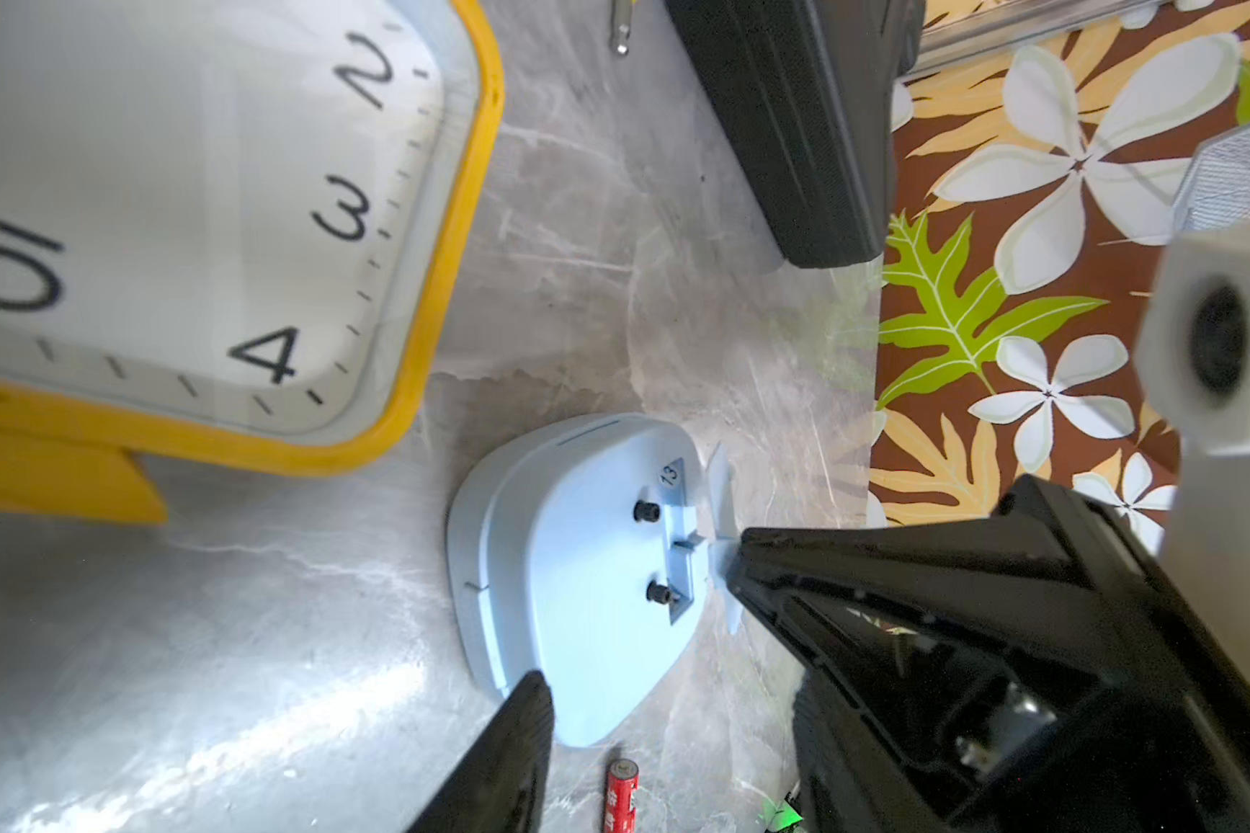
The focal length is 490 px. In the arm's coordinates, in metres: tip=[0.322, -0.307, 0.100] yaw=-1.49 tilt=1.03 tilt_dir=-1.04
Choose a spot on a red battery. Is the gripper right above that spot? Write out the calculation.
Red battery: at (620, 809)
Going straight down, the gripper lands at: (454, 607)
Offset right in the picture ≈ 0.077 m
Offset up in the picture ≈ -0.117 m
Picture right, in the arm's axes = (cos(yaw), sin(yaw)) = (cos(-1.49), sin(-1.49)) = (0.081, -0.997)
Picture up, in the arm's axes = (-sin(yaw), cos(yaw)) = (0.997, 0.081)
Move = offset right × picture right + offset up × picture up = 0.077 × (0.081, -0.997) + (-0.117) × (0.997, 0.081) = (-0.110, -0.086) m
Goal = tip + move = (0.322, -0.307) + (-0.110, -0.086) = (0.212, -0.393) m
Length of the move = √((-0.110)² + (-0.086)²) = 0.140 m
Lined up (within 0.02 m)? 0.140 ≥ 0.02, so no
